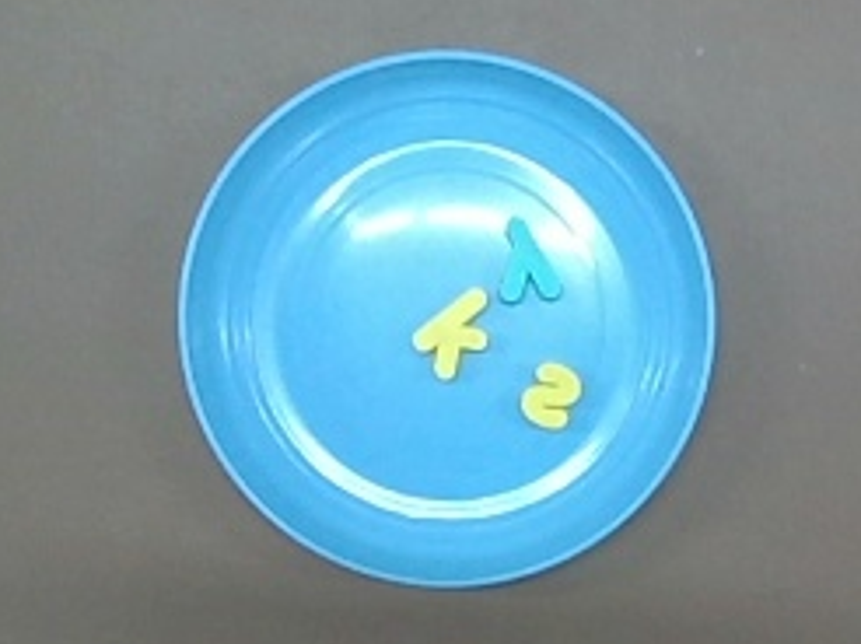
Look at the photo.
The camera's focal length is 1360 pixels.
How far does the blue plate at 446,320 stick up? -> 0.7 inches
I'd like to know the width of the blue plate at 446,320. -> 7.8 inches
